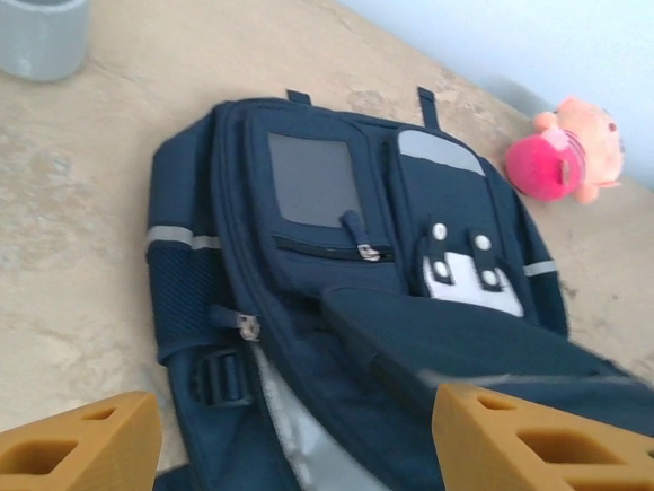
Input: Forward gap along the approach axis between gripper tips and the dark buckle near [221, 386]?
Output: 12.6 cm
Input: From the wrist camera view, is the dark buckle near [221, 386] on the gripper's left side? Reply YES or NO.
Output: YES
Input: how far from the backpack near [282, 281] are the gripper tips right now
Output: 18.0 cm
